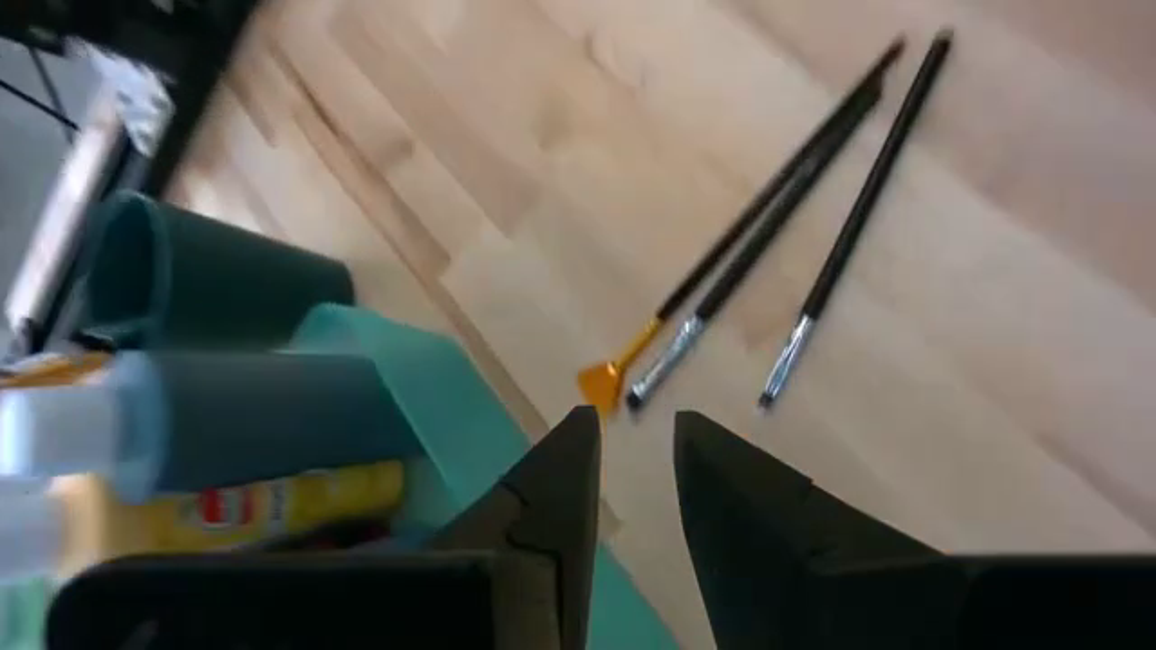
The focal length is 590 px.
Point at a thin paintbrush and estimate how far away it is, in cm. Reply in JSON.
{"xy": [932, 62], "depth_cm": 20.0}
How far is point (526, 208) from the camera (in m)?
0.286
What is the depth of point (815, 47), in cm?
22.3
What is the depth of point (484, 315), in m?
0.293
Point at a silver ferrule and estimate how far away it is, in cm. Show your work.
Location: (692, 327)
Edges: (631, 405), (699, 319)
Size in pixels = sqrt((699 - 631)^2 + (405 - 319)^2) = 110 px
Actual size ≈ 4.6 cm
Distance from the camera = focal length * actual size / size in pixels = 590 * 4.6 / 110 = 24.7 cm
